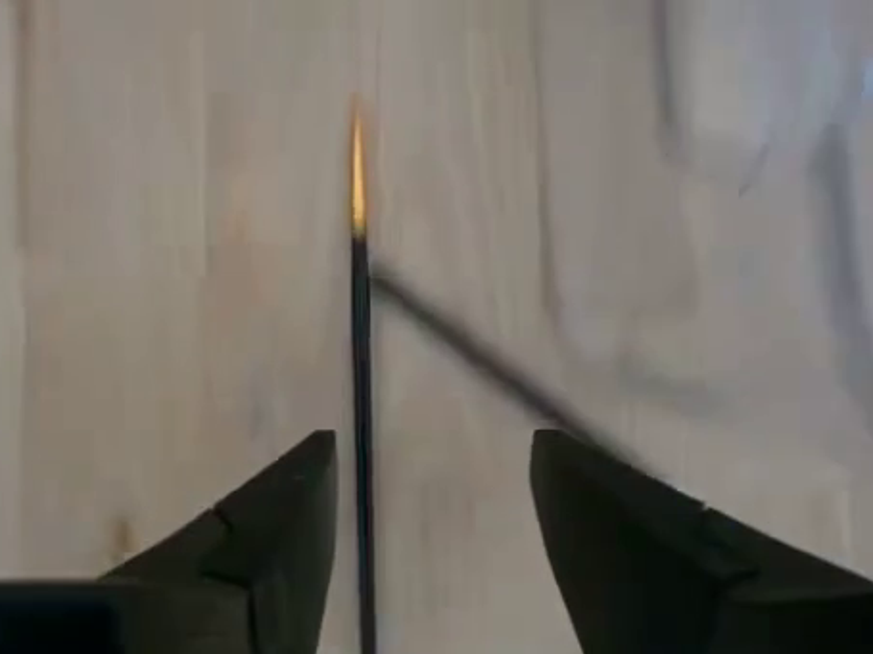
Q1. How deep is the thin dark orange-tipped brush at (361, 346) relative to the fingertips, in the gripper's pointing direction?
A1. Around 61 millimeters.

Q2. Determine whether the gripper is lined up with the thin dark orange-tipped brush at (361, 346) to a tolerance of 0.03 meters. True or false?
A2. True.

